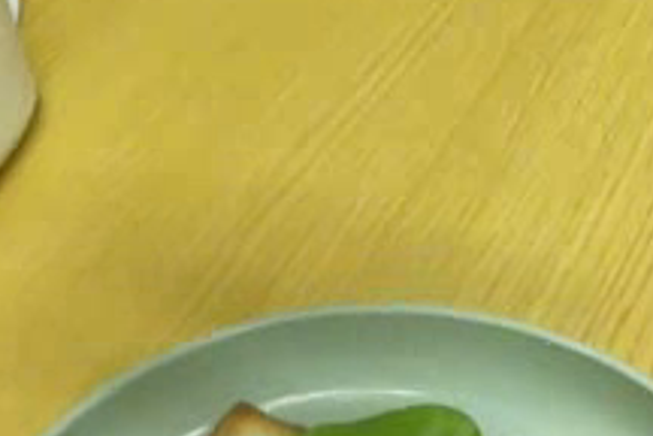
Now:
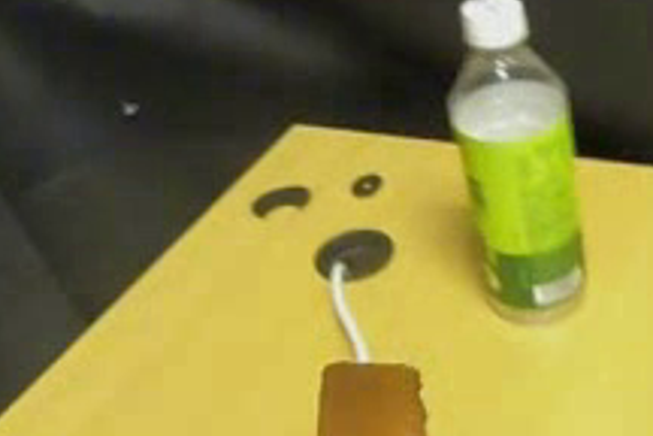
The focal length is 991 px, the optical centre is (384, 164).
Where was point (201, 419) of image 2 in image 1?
out of view
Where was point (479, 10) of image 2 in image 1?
out of view
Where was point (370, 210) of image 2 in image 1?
out of view
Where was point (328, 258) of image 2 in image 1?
out of view
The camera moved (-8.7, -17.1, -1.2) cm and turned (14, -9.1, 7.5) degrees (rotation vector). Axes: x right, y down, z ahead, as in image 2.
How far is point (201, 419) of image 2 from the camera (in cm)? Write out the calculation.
In image 1: out of view, so can't triangulate
Estimated depth ≈ 55.0 cm
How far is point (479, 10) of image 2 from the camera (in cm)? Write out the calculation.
In image 1: out of view, so can't triangulate
Estimated depth ≈ 49.6 cm
